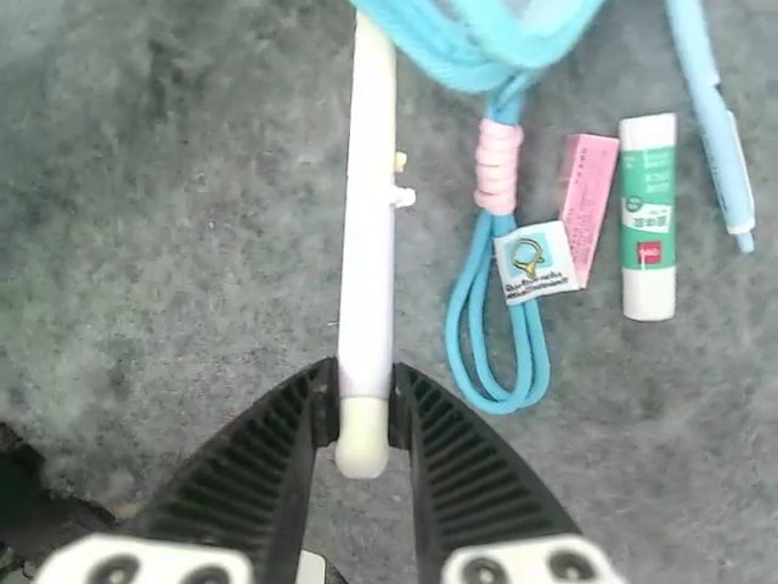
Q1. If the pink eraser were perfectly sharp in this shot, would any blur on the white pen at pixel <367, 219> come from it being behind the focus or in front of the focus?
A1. in front of the focus

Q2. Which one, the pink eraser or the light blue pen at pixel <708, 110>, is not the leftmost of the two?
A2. the light blue pen

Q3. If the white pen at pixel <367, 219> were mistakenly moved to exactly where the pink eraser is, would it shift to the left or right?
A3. right

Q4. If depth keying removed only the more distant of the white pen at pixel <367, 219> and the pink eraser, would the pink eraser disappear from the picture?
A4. yes

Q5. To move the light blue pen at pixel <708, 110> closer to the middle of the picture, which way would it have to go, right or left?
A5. left

